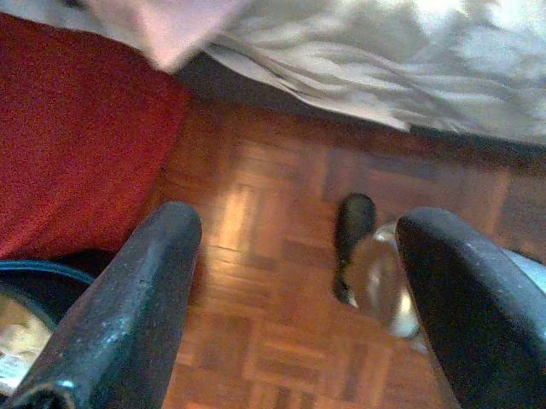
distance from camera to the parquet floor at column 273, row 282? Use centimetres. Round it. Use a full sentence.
The range from the camera to the parquet floor at column 273, row 282 is 66 centimetres.
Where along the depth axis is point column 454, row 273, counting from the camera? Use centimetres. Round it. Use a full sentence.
The range from the camera to point column 454, row 273 is 7 centimetres.
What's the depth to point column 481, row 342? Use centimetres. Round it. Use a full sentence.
Relative to the camera, point column 481, row 342 sits at a depth of 6 centimetres.
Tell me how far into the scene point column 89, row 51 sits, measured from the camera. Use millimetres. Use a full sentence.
From where the picture was taken, point column 89, row 51 is about 380 millimetres away.
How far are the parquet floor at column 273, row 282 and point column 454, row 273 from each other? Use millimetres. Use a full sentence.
The distance of the parquet floor at column 273, row 282 from point column 454, row 273 is about 605 millimetres.
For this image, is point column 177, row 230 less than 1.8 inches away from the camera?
nope
